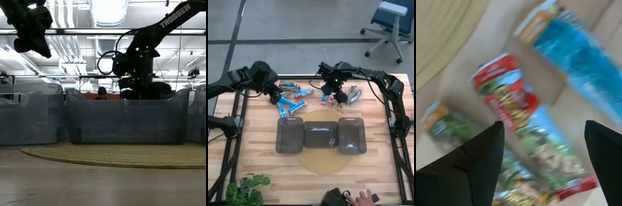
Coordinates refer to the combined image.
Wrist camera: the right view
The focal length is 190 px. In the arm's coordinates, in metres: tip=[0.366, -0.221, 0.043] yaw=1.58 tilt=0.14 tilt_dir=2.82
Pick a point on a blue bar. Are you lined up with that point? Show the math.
Blue bar: at (597, 90)
Where the gripper would land: (543, 114)
Error right in the picture ≈ 0.036 m
Error up in the picture ≈ 0.018 m
Picture right, in the arm's axes = (cos(yaw), sin(yaw)) = (cos(1.58), sin(1.58)) = (-0.009, 1.000)
Picture up, in the arm's axes = (-sin(yaw), cos(yaw)) = (-1.000, -0.009)
Move = error right × picture right + error up × picture up = 0.036 × (-0.009, 1.000) + 0.018 × (-1.000, -0.009) = (-0.018, 0.036) m
Goal = tip + move = (0.366, -0.221) + (-0.018, 0.036) = (0.348, -0.185) m
Distance to move = √((-0.018)² + 0.036²) = 0.040 m
Lined up (within 0.02 m)? 0.040 ≥ 0.02, so no
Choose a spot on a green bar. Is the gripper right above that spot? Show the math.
Green bar: at (452, 129)
Where the gripper would land: (543, 114)
Error right in the picture ≈ -0.064 m
Error up in the picture ≈ -0.008 m
Picture right, in the arm's axes = (cos(yaw), sin(yaw)) = (cos(1.58), sin(1.58)) = (-0.009, 1.000)
Picture up, in the arm's axes = (-sin(yaw), cos(yaw)) = (-1.000, -0.009)
Move = error right × picture right + error up × picture up = -0.064 × (-0.009, 1.000) + (-0.008) × (-1.000, -0.009) = (0.009, -0.064) m
Goal = tip + move = (0.366, -0.221) + (0.009, -0.064) = (0.375, -0.285) m
Distance to move = √(0.009² + (-0.064)²) = 0.065 m
Lined up (within 0.02 m)? 0.065 ≥ 0.02, so no
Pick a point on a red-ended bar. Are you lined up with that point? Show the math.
Red-ended bar: at (515, 112)
Where the gripper would land: (543, 114)
Error right in the picture ≈ -0.020 m
Error up in the picture ≈ 0.003 m
Picture right, in the arm's axes = (cos(yaw), sin(yaw)) = (cos(1.58), sin(1.58)) = (-0.009, 1.000)
Picture up, in the arm's axes = (-sin(yaw), cos(yaw)) = (-1.000, -0.009)
Move = error right × picture right + error up × picture up = -0.020 × (-0.009, 1.000) + 0.003 × (-1.000, -0.009) = (-0.003, -0.020) m
Goal = tip + move = (0.366, -0.221) + (-0.003, -0.020) = (0.363, -0.241) m
Distance to move = √((-0.003)² + (-0.020)²) = 0.02022 m
Lined up (within 0.02 m)? 0.02022 ≥ 0.02, so no
